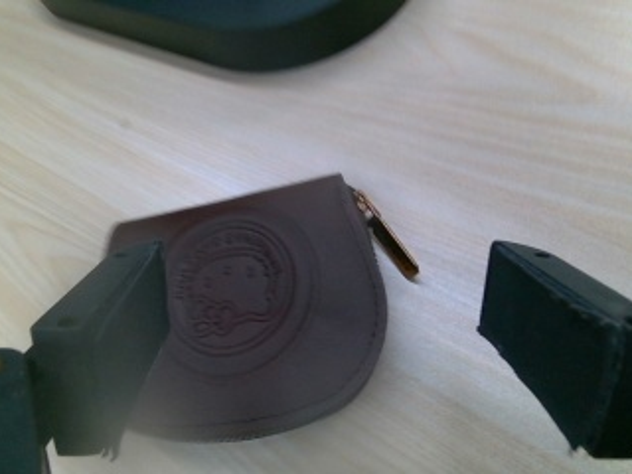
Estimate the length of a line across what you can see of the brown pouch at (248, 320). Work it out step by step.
Physical size ≈ 8.3 cm
Edges: (222, 202), (274, 432)
Size in the image = √((274 − 222)² + (432 − 202)²) = 236 px
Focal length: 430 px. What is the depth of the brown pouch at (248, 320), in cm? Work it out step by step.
Distance = focal length × physical size ÷ size in the image = 430 × 8.3 ÷ 236 = 15.1 cm
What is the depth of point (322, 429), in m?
0.15
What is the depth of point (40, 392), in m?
0.07
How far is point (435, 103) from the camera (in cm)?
18.8
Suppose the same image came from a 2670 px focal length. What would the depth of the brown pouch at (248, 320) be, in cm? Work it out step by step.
Distance = focal length × physical size ÷ size in the image = 2670 × 8.3 ÷ 236 = 93.9 cm
